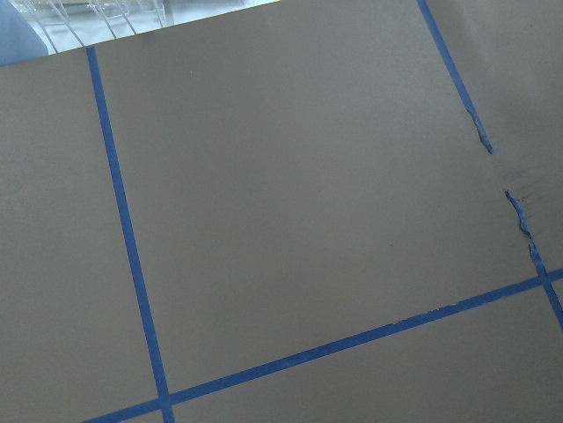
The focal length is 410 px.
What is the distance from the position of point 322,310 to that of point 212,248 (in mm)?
128

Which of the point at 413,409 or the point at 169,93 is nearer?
the point at 413,409

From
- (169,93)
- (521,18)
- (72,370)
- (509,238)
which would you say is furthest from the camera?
(521,18)

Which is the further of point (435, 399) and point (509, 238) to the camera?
point (509, 238)

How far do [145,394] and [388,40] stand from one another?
467 mm

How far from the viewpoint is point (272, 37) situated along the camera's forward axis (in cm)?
48.4

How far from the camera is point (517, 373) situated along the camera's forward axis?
0.401 metres

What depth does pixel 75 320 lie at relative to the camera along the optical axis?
40.1cm

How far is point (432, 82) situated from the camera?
477 millimetres

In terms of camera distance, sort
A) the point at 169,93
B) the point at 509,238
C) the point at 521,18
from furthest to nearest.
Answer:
1. the point at 521,18
2. the point at 169,93
3. the point at 509,238

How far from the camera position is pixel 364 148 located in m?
0.454

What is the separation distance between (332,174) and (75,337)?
0.307 meters

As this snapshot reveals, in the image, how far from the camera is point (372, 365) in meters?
0.399

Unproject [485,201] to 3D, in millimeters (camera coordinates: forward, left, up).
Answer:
(443, -220, 14)

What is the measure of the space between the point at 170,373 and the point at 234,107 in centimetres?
28.6

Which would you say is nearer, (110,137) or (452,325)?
(452,325)

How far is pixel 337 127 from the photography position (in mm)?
459

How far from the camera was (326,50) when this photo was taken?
0.482 m

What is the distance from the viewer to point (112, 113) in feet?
1.492

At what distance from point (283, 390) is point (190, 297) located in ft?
0.419

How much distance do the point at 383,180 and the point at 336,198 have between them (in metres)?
0.056

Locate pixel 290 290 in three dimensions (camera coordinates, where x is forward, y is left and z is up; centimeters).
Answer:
(41.4, -0.9, -7.7)

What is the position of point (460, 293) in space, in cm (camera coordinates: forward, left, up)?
(41.8, -18.3, -8.2)
